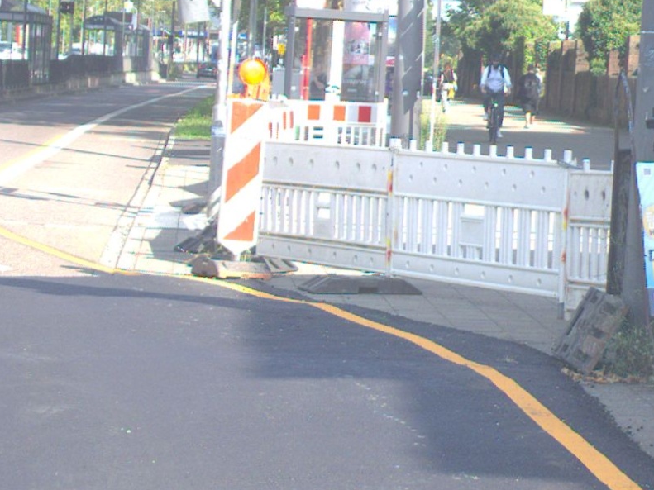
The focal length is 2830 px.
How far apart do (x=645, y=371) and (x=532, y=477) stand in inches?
167

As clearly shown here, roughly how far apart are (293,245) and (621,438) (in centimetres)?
1079

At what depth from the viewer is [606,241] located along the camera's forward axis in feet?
60.3

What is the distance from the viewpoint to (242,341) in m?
15.4

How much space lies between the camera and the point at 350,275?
2041 centimetres

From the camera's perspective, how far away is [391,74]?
4847 cm

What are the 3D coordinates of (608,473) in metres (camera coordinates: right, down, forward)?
(1.08, 0.87, 10.85)

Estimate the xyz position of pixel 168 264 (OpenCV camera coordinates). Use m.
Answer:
(-1.21, 0.14, 21.79)

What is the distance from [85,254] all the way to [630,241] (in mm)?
7929

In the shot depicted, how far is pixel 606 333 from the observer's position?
15.0 m

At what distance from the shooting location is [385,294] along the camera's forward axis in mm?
19344

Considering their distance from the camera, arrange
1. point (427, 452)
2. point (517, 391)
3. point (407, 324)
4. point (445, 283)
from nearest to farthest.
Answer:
point (427, 452) → point (517, 391) → point (407, 324) → point (445, 283)

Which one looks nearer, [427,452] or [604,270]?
[427,452]

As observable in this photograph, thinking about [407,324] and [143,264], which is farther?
[143,264]

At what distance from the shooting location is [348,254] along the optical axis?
836 inches

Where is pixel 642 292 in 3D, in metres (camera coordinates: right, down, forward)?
(1.74, 0.26, 15.57)

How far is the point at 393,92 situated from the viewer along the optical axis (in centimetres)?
4300

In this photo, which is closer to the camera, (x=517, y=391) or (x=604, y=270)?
(x=517, y=391)

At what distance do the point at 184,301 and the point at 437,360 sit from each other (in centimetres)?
371

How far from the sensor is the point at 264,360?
14119 millimetres

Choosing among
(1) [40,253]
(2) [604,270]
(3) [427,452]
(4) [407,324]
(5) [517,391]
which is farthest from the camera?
(1) [40,253]

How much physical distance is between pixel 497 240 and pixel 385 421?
24.4ft

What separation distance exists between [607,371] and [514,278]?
4507 millimetres
